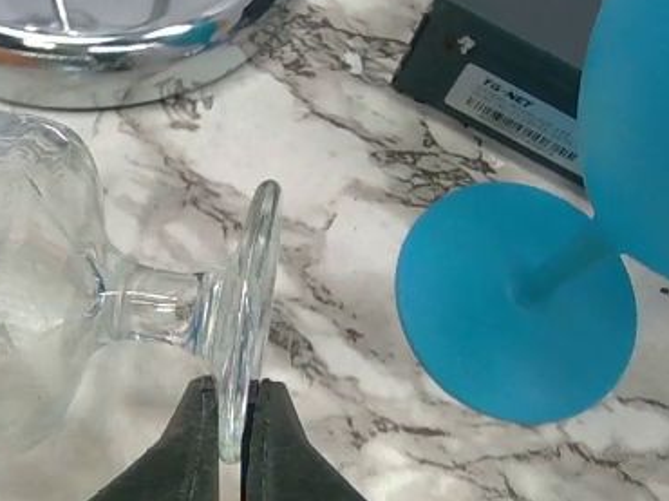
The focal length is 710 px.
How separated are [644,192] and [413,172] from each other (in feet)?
0.373

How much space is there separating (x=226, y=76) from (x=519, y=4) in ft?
0.285

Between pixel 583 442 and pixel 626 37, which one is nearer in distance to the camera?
pixel 626 37

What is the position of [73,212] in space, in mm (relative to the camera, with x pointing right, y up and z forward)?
(-50, 7, 134)

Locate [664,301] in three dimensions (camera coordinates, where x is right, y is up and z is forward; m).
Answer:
(0.102, -0.016, 0.227)

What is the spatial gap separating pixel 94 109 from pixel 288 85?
0.196 feet

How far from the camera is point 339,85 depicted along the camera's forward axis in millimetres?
230

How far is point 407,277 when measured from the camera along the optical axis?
8.20 inches

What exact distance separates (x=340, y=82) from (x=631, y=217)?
0.128 meters

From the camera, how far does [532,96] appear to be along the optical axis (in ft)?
0.691

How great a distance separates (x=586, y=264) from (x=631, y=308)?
51 mm

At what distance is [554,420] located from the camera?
20.2cm

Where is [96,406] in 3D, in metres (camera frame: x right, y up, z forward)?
(-0.062, -0.040, 0.177)

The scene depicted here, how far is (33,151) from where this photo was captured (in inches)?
5.05

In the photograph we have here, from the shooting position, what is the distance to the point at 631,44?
0.346 ft

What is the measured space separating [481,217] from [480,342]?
0.039m

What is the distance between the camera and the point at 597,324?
0.702 feet

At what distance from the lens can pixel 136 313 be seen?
13.4 cm

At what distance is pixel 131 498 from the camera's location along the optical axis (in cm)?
8.3

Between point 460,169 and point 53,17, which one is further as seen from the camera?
point 460,169

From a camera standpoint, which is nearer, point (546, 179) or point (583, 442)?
point (583, 442)

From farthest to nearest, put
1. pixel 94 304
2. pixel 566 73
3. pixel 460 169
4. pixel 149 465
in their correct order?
1. pixel 460 169
2. pixel 566 73
3. pixel 94 304
4. pixel 149 465

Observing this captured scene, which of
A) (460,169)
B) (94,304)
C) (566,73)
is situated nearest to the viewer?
(94,304)
